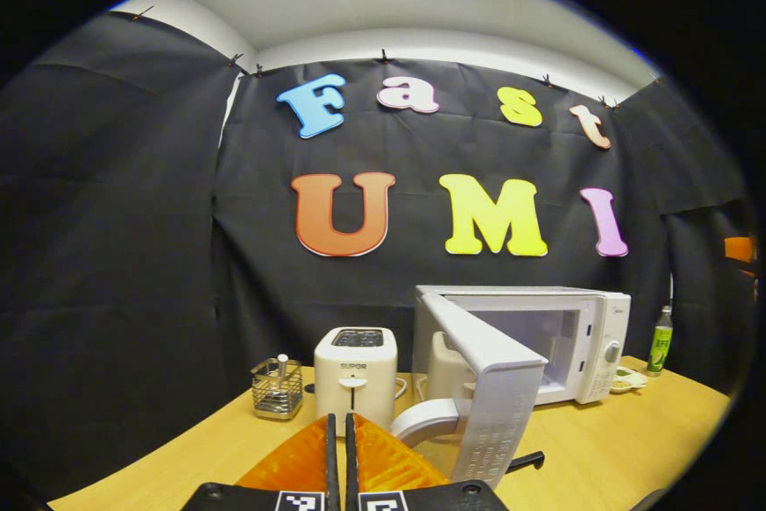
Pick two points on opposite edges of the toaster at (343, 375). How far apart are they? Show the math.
Physical size ≈ 11.6 cm
Opposite edges: (314, 373), (395, 379)
Apparent size = √((395 - 314)² + (379 - 373)²) = 81 px
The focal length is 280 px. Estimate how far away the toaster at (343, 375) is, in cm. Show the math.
Depth = focal length · physical size / apparent size = 280 · 11.6 / 81 = 40.1 cm
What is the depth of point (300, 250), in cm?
83.9
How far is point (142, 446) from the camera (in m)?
0.526
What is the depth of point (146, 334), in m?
0.609
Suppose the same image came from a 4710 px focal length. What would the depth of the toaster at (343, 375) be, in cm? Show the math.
Depth = focal length · physical size / apparent size = 4710 · 11.6 / 81 = 674.5 cm
